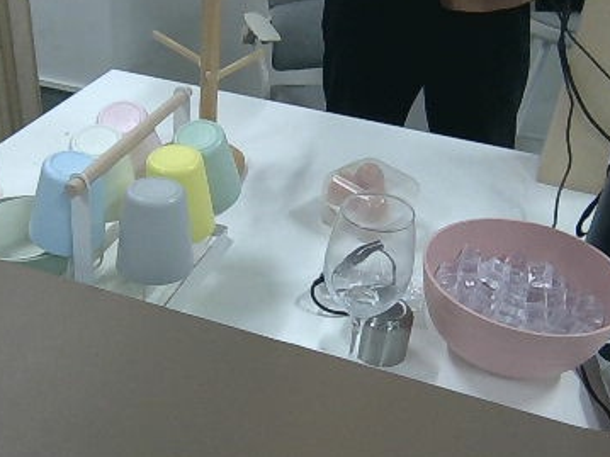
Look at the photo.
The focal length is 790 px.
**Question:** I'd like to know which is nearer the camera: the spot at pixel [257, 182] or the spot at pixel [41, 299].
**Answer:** the spot at pixel [41, 299]

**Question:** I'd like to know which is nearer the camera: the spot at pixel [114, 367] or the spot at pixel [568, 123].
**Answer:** the spot at pixel [114, 367]

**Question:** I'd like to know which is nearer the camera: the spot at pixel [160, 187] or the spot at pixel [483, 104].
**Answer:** the spot at pixel [160, 187]

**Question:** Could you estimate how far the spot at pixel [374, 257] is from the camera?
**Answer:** around 65.3 cm

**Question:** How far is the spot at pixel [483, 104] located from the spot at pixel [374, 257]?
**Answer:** around 95.2 cm

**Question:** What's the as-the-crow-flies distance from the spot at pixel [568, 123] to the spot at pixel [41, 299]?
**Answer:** around 73.7 cm

